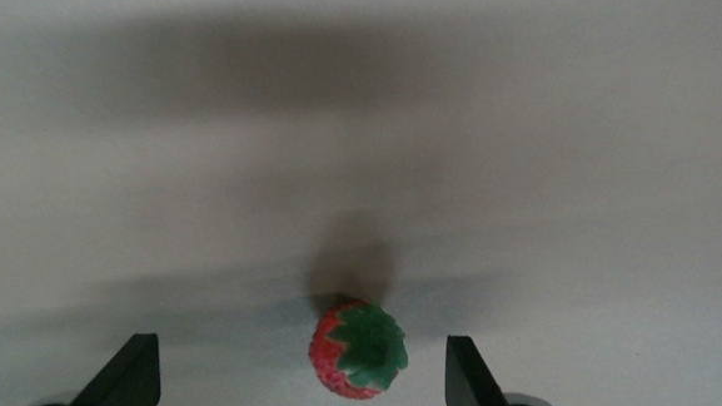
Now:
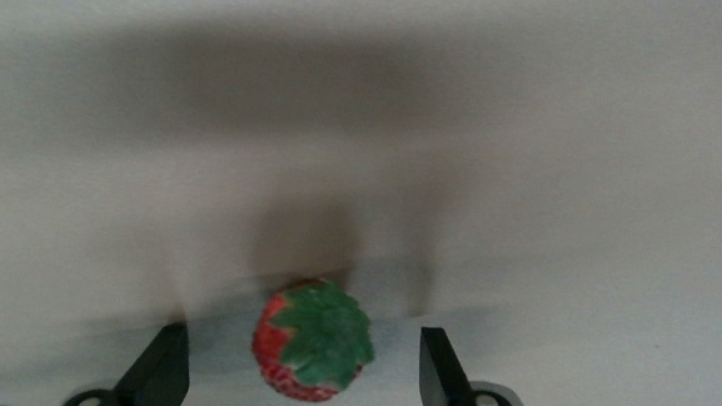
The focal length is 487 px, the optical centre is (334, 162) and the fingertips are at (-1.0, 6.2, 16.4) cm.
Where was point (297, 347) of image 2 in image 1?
[350, 357]
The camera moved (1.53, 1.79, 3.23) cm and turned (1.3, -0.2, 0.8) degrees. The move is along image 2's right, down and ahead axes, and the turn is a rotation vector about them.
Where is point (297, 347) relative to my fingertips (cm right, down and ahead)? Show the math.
Same point in image 1: (350, 357)
Lens distortion: small
With the camera's turn undone = (350, 357) rotated by (-1.3, 0.2, -0.8) degrees = (355, 370)
Shift in x = 355 - 297 = 58 px
Pixels from centre = 355 - 334 = 21 px
Depth = (focal length × move right - pixels from centre × move ahead) / shift = (487 × 1.53 - 21 × 3.23) / 58 = (745.11 - 67.83) / 58 = 677.28 / 58 = 11.7 cm
Right of the camera = (x - centre x) × depth / focal length = (297 - 334) × 11.7 / 487 = -0.9 cm
Down from the camera = (y - centre y) × depth / focal length = (347 - 162) × 11.7 / 487 = 4.4 cm
Offset = (right, down, depth) - fingertips = (-0.9, 4.4, 11.7) - (-1.0, 6.2, 16.4) = (0.1, -1.8, -4.7) cm
If I closed now, would that point be between the fingertips? no
